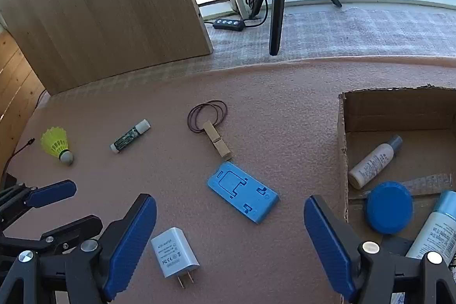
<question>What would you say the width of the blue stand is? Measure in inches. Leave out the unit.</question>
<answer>1.5</answer>
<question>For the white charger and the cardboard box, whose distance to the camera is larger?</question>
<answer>white charger</answer>
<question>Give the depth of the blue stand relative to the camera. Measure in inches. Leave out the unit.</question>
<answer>9.6</answer>
